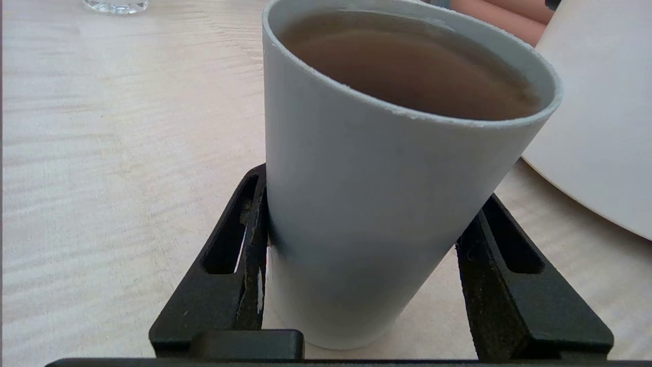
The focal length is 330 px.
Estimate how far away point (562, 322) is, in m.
0.063
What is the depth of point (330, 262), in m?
0.083
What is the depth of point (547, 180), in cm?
22.1
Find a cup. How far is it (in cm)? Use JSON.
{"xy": [388, 171], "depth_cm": 5.8}
